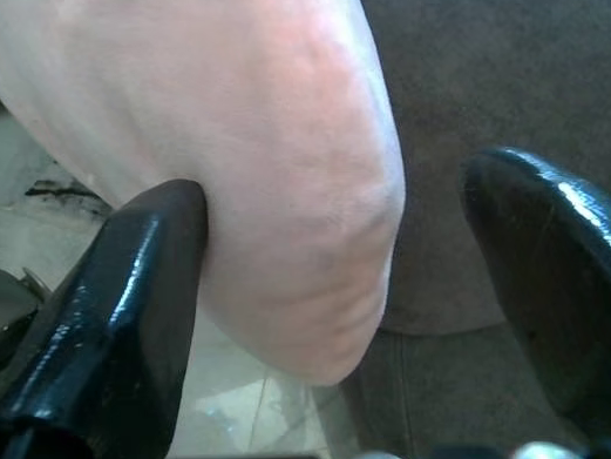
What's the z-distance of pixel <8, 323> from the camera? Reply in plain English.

About 47.0 cm from the camera.

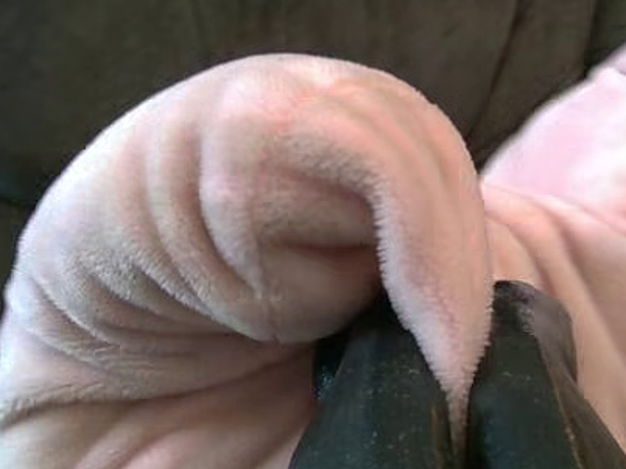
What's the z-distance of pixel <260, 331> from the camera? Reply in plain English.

About 8.2 cm from the camera.

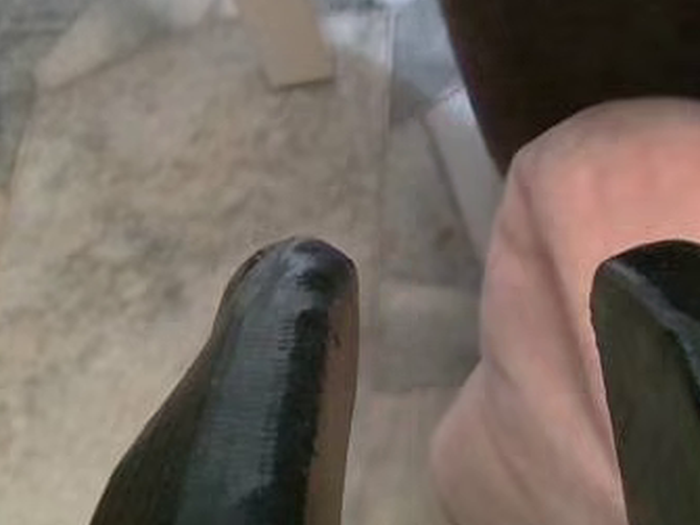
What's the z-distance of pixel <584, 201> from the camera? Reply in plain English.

About 22.8 cm from the camera.

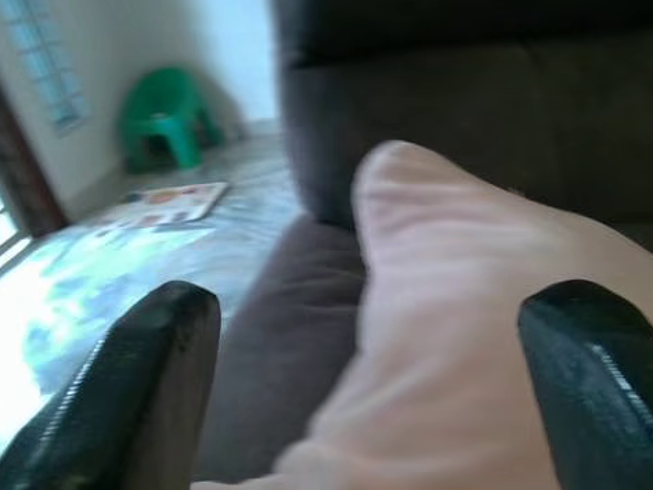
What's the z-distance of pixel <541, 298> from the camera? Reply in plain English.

About 9.4 cm from the camera.

